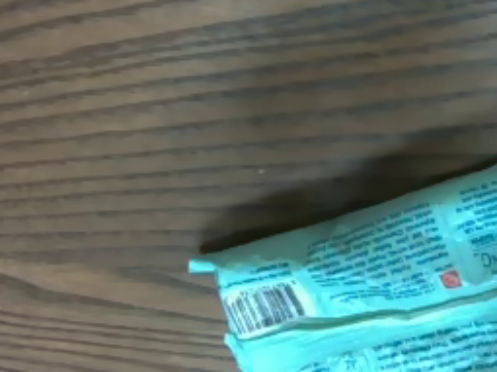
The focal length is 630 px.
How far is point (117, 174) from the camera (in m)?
0.217
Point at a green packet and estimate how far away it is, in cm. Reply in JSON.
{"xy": [421, 334], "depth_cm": 18.3}
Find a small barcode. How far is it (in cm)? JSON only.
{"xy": [262, 308], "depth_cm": 19.5}
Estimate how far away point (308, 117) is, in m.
0.199
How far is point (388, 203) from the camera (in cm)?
18.4
